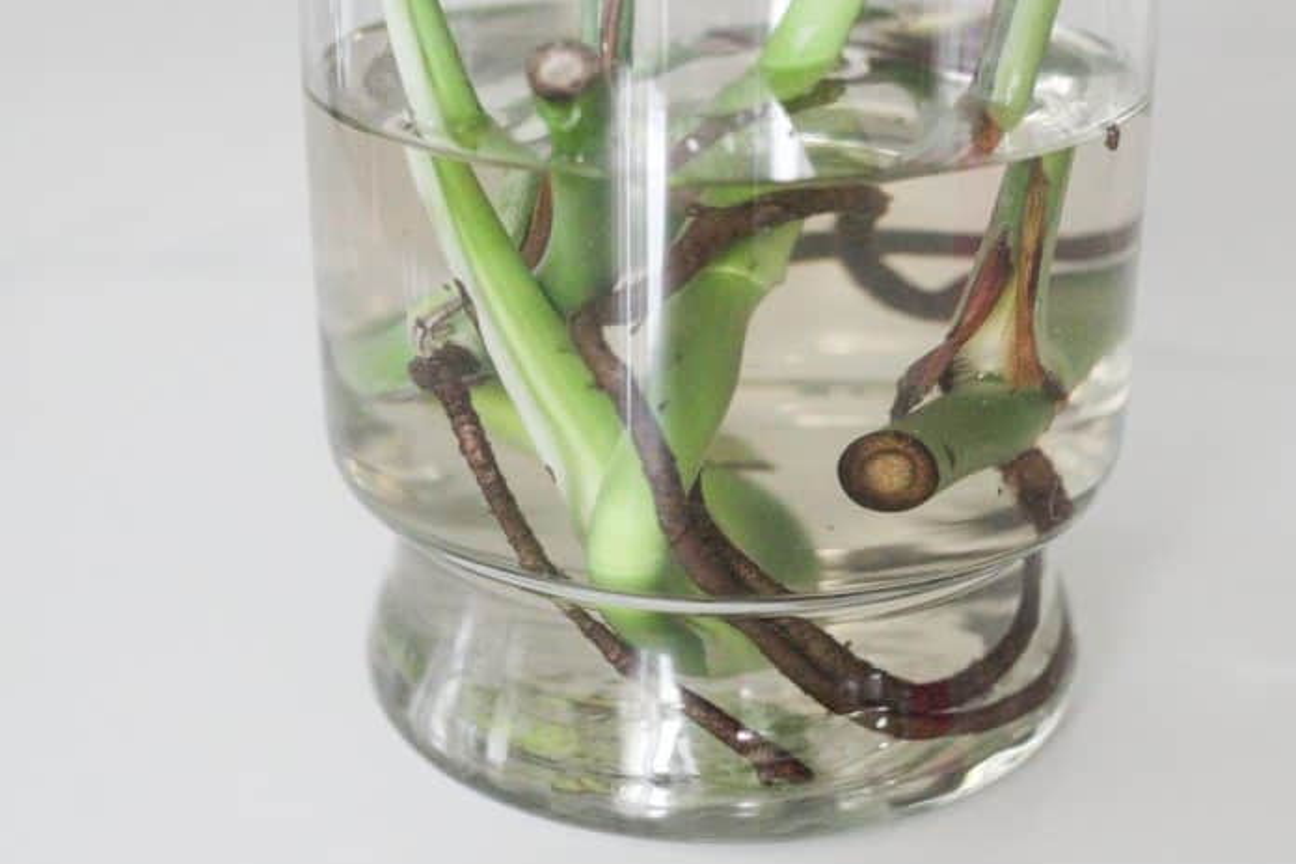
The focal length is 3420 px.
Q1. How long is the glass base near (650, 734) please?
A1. Somewhere around 2.9 inches.

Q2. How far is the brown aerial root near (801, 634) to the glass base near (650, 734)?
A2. They're about 0.8 inches apart.

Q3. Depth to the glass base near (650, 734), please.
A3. The glass base near (650, 734) sits about 14.3 inches away.

